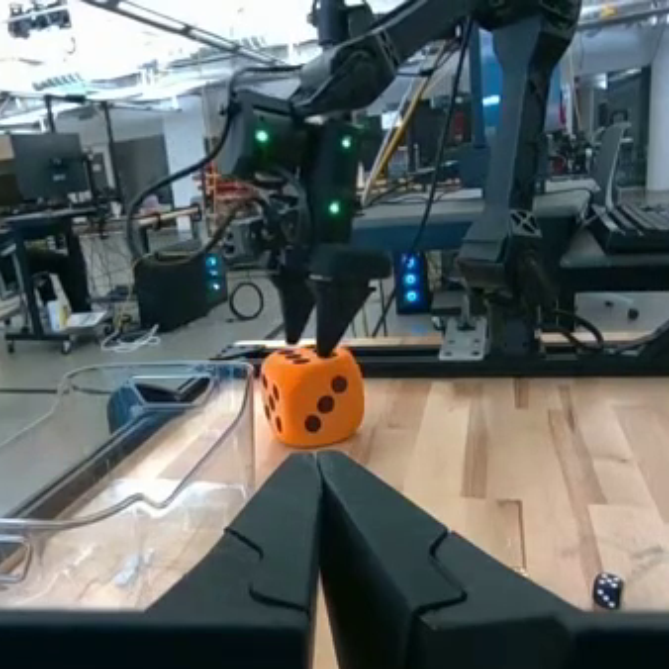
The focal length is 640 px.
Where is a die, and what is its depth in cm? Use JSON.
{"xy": [313, 384], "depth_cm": 58.7}
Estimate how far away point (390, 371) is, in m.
0.766
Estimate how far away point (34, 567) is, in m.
0.456
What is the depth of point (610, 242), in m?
1.010
